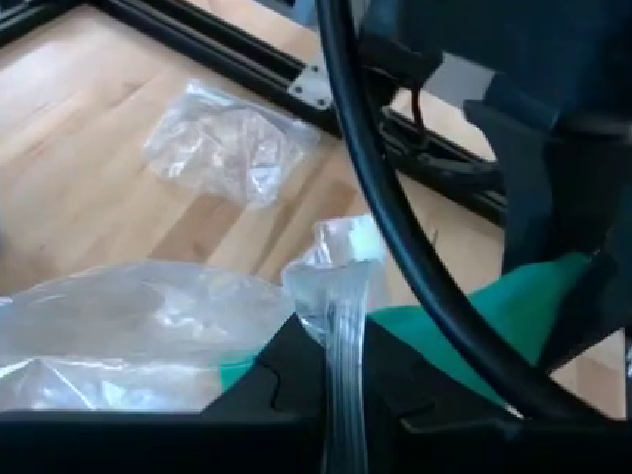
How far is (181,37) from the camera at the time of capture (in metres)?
0.55

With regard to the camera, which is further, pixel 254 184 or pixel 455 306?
pixel 254 184

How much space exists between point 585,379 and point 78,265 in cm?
47.0

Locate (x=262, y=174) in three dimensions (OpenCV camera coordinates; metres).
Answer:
(-0.053, -0.061, 0.464)

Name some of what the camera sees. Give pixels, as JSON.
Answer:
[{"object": "clear plastic bag", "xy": [109, 339]}]

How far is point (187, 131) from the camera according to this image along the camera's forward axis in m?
0.47

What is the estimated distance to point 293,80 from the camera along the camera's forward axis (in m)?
0.58

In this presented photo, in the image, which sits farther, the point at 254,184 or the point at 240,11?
the point at 240,11

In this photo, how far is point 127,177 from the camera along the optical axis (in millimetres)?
430

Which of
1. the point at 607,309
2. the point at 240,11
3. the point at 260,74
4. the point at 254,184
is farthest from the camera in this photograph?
the point at 240,11

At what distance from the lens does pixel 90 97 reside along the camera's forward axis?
472mm

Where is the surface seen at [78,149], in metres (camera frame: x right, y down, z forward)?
(-0.223, -0.083, 0.429)

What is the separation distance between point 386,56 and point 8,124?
365 mm

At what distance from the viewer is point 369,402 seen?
0.07 metres

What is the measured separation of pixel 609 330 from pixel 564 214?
0.102ft

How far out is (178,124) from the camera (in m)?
0.47

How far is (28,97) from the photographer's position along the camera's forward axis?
44.5 cm

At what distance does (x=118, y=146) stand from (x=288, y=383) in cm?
43.8
